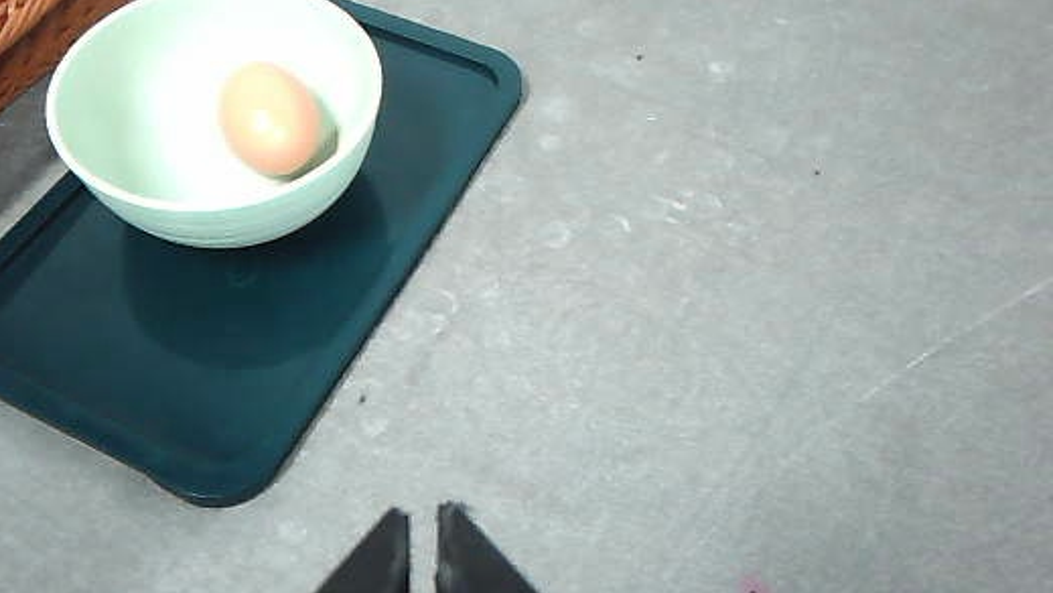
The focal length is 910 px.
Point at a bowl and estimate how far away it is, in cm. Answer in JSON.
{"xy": [130, 108], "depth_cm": 40.2}
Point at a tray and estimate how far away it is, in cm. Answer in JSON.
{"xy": [189, 362], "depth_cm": 36.9}
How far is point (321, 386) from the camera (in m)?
0.359
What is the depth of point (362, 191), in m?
0.420
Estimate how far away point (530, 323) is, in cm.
38.3
